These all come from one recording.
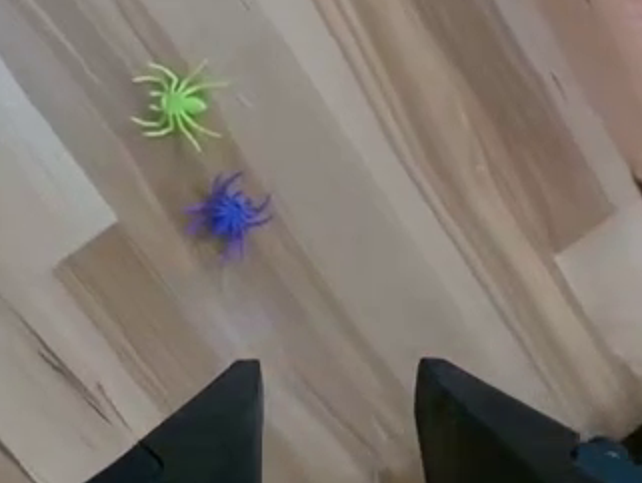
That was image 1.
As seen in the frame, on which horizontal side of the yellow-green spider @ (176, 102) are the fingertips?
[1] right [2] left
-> 1
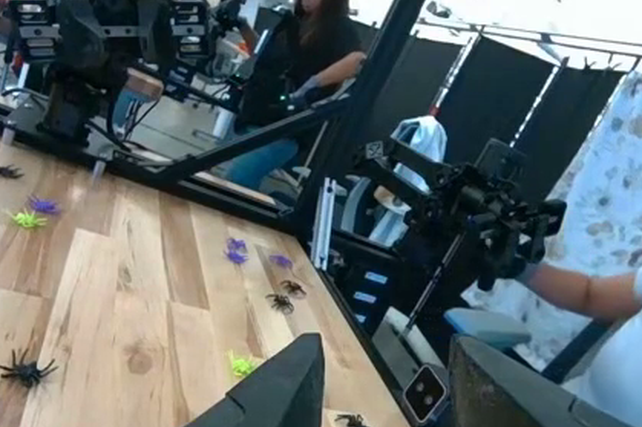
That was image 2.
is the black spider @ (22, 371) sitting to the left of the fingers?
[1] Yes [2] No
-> 1
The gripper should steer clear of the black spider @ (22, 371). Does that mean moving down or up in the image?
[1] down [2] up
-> 2
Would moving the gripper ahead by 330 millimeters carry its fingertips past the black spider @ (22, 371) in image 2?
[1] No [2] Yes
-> 2
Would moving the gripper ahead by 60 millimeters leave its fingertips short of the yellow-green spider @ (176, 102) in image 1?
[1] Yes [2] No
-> 1
